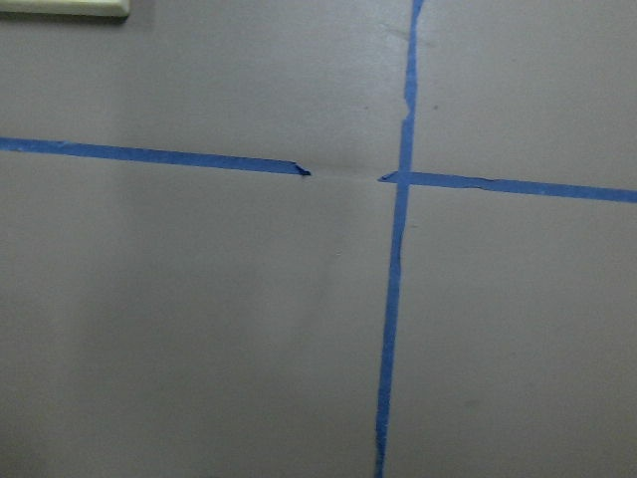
How far is the surface at <11, 88> from where the picture was taken?
Options: 75.6 centimeters | 35.0 centimeters
=> 35.0 centimeters
Report the depth value at the surface at <319, 18>.
Options: 76.7 centimeters | 36.1 centimeters | 8.0 centimeters | 17.0 centimeters
=> 36.1 centimeters
From this vantage point, how far off is the surface at <425, 323>?
Options: 16.4 centimeters | 35.8 centimeters
=> 35.8 centimeters
